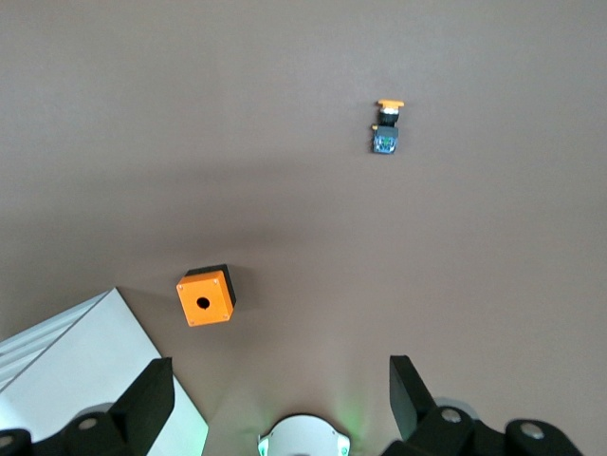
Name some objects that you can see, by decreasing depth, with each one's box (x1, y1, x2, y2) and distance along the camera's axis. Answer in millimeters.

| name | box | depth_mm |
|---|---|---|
| orange cube | [176, 264, 236, 327] | 598 |
| small toy figure | [372, 99, 405, 154] | 556 |

